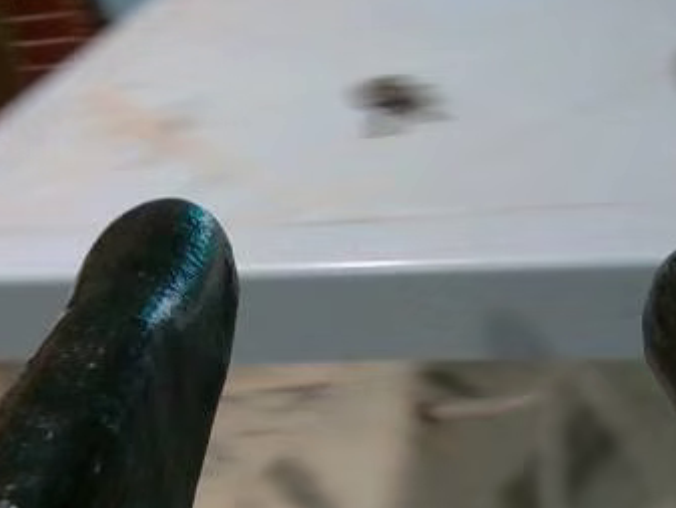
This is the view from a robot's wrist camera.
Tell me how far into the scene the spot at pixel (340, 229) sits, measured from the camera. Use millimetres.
308
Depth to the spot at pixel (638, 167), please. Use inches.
12.0
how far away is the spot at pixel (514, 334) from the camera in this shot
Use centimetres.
27.1
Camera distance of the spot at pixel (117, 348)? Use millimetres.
71
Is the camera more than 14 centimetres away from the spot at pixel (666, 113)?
yes
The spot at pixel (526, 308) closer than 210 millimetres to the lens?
no
